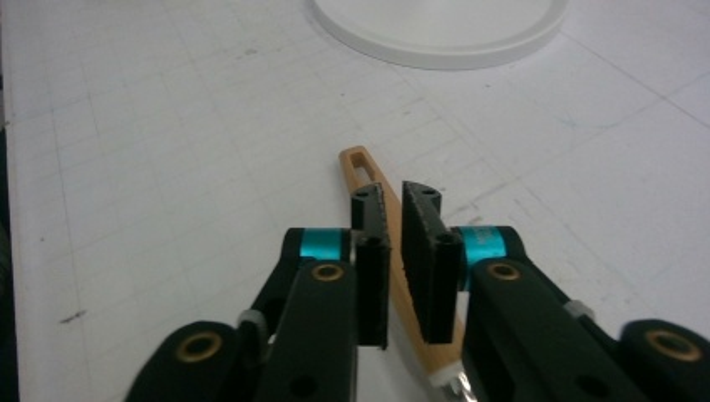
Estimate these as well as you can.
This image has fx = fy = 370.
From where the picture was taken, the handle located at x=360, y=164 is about 203 mm away.
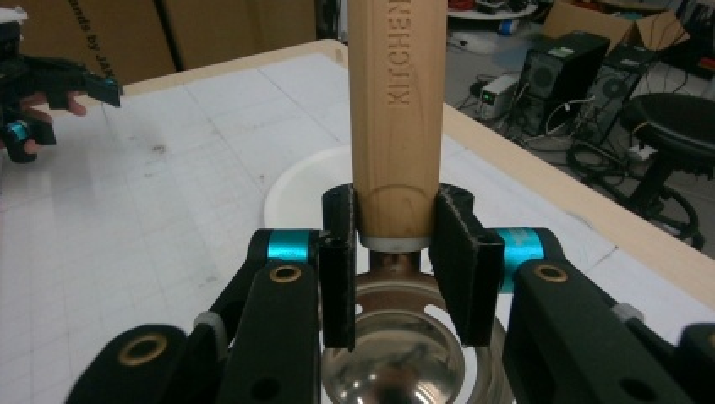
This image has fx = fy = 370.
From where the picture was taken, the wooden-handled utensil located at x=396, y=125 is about 94 mm away.
